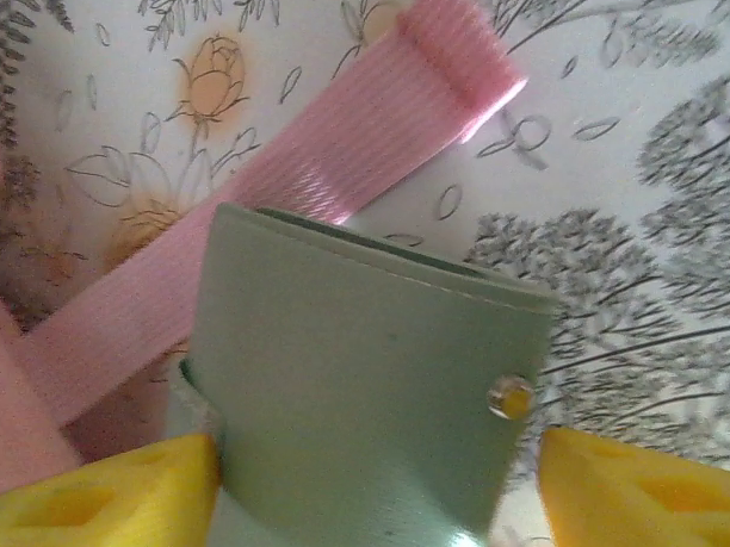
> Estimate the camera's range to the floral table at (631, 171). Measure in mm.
80
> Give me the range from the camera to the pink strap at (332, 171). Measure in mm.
100
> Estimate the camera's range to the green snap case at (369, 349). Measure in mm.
69
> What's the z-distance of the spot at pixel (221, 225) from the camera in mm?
84
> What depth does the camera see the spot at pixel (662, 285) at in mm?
81
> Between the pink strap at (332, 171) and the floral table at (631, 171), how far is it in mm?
57
